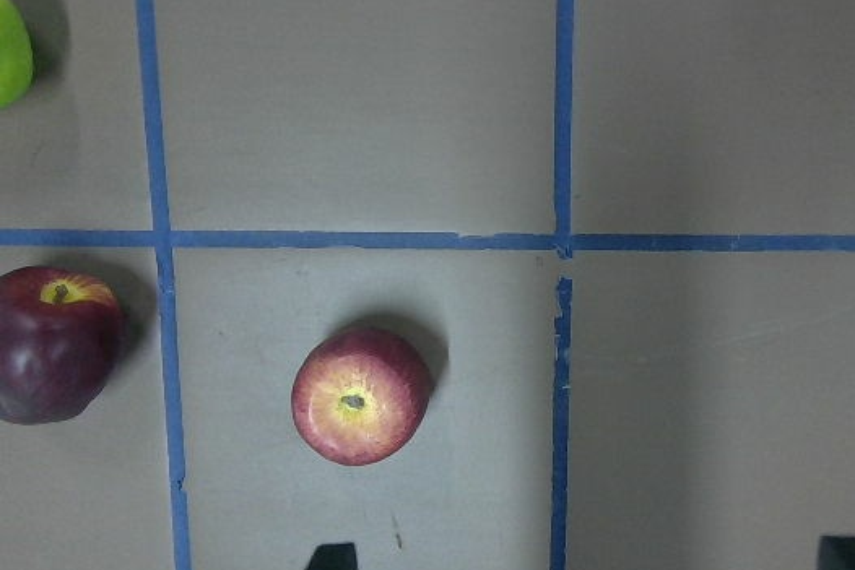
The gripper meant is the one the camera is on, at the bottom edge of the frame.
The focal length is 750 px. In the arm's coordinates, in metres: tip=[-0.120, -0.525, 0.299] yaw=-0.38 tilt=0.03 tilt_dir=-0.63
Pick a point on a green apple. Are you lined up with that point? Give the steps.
Green apple: pixel (17, 51)
Going straight down, the gripper lands at: (533, 318)
Error right in the picture: about -0.272 m
Error up in the picture: about 0.158 m
Picture right, in the arm's axes = (cos(yaw), sin(yaw)) = (cos(-0.38), sin(-0.38)) = (0.929, -0.371)
Picture up, in the arm's axes = (-sin(yaw), cos(yaw)) = (0.371, 0.929)
Move = error right * picture right + error up * picture up = -0.272 * (0.929, -0.371) + 0.158 * (0.371, 0.929) = (-0.194, 0.248) m
Target = tip + move = (-0.120, -0.525) + (-0.194, 0.248) = (-0.314, -0.277) m
Length of the move = sqrt((-0.194)^2 + 0.248^2) = 0.315 m
Lined up (within 0.02 m)? 0.315 >= 0.02, so no
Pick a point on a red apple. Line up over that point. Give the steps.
Red apple: pixel (62, 322)
Going straight down, the gripper lands at: (533, 318)
Error right in the picture: about -0.256 m
Error up in the picture: about 0.014 m
Picture right, in the arm's axes = (cos(yaw), sin(yaw)) = (cos(-0.38), sin(-0.38)) = (0.929, -0.371)
Picture up, in the arm's axes = (-sin(yaw), cos(yaw)) = (0.371, 0.929)
Move = error right * picture right + error up * picture up = -0.256 * (0.929, -0.371) + 0.014 * (0.371, 0.929) = (-0.233, 0.108) m
Target = tip + move = (-0.120, -0.525) + (-0.233, 0.108) = (-0.353, -0.417) m
Length of the move = sqrt((-0.233)^2 + 0.108^2) = 0.257 m
Lined up before the move (within 0.02 m)? 0.257 >= 0.02, so no
